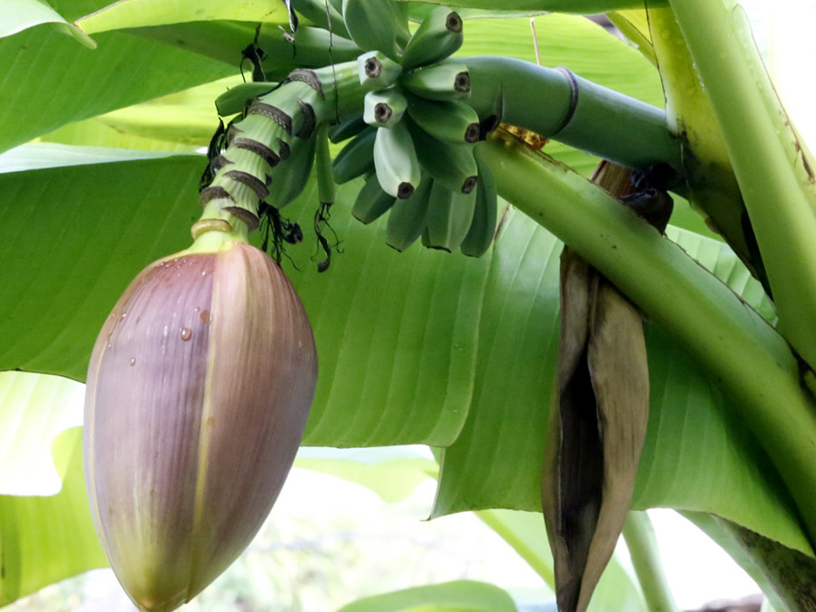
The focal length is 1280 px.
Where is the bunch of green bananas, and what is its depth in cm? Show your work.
Position in the image: (375, 130)
Edge pixels: (258, 44), (494, 204)
Apparent size = sqrt((494 - 258)**2 + (204 - 44)**2) = 285 px
Real size ~ 17.3 cm
Depth = focal length * real size / apparent size = 1280 * 17.3 / 285 = 77.7 cm
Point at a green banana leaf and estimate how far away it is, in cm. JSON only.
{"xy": [137, 217], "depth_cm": 90.5}
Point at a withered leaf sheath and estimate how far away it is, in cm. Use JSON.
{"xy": [590, 436], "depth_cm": 84.0}
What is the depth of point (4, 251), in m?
0.879
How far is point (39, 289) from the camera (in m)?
0.884
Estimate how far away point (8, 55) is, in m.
0.944
